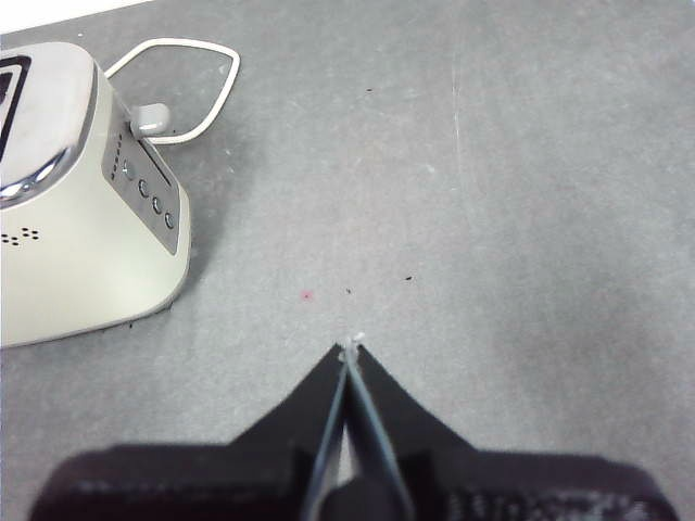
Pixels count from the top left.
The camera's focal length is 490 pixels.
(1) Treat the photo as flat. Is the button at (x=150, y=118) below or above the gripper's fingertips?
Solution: above
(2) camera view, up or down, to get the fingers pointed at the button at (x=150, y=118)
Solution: up
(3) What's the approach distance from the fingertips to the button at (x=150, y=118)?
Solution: approx. 258 mm
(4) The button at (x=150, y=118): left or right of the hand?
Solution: left
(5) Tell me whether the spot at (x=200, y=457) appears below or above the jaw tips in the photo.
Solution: below
